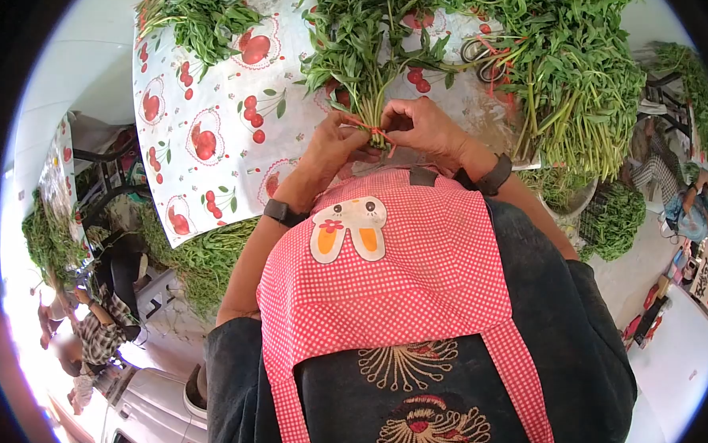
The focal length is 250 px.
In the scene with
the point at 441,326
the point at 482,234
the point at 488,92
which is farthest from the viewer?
the point at 488,92

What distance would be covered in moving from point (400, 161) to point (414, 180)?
0.560ft

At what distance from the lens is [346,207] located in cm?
21.9

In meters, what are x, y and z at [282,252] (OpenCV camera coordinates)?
(-0.062, 0.026, 0.205)

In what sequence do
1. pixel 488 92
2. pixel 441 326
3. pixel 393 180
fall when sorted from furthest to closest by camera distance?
pixel 488 92, pixel 393 180, pixel 441 326

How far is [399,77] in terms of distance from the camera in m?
0.358

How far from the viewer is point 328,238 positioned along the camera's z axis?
187 mm

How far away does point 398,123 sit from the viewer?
34.7 cm

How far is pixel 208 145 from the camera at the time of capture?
16.47 inches

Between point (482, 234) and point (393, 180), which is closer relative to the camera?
point (482, 234)

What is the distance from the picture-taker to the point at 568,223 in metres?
1.315

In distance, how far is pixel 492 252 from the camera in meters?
0.162

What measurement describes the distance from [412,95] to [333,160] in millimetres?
195

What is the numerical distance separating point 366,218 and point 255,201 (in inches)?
12.55

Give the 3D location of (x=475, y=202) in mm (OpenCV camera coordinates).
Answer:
(107, -18, 199)

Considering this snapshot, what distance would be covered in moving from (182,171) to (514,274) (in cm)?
60.5

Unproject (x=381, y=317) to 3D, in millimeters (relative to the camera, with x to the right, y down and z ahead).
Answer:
(18, 64, 154)

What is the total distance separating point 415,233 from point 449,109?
29.8cm

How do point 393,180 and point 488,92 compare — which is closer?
point 393,180

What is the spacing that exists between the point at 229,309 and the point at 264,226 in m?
0.115

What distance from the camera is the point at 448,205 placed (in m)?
0.206

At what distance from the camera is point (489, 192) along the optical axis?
282 millimetres
